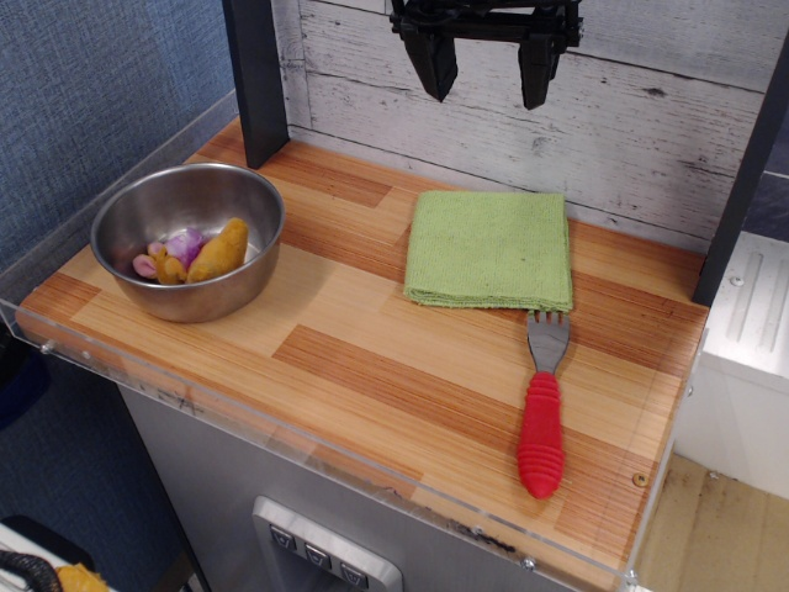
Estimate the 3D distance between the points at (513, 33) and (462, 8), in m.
0.031
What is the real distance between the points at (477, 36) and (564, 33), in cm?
4.6
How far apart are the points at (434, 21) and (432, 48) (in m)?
0.014
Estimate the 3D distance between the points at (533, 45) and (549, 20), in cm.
1.3
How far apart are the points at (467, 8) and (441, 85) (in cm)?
6.3
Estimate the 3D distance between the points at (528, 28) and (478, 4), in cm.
2.8
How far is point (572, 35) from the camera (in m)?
0.365
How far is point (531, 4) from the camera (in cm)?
35.4
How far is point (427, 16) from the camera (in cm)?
39.5
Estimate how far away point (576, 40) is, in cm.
36.9
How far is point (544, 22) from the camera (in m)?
0.364
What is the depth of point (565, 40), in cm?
36.9
